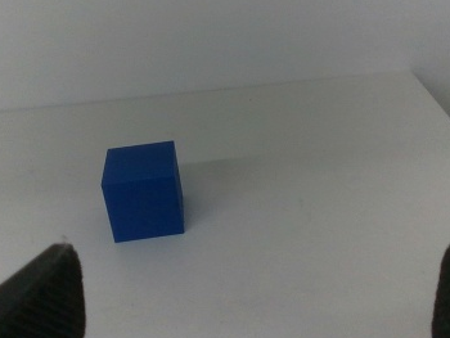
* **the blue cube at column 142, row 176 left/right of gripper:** left
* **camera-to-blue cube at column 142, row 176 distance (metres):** 0.394
